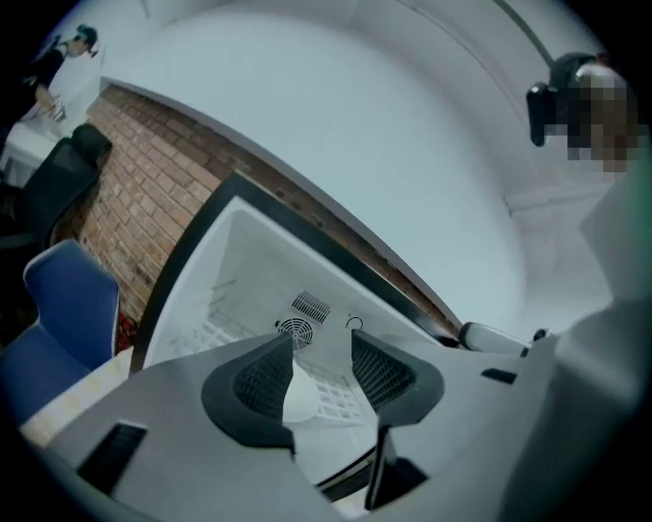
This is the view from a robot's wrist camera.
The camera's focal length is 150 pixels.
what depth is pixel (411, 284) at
68.9 cm

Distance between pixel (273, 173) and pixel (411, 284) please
78.1 cm

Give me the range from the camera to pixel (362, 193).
47.5 cm

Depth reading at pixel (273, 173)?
52.4 cm

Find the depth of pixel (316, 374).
28.9 cm

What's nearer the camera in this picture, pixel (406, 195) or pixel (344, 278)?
Pixel (344, 278)

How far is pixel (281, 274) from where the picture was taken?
32.7 cm

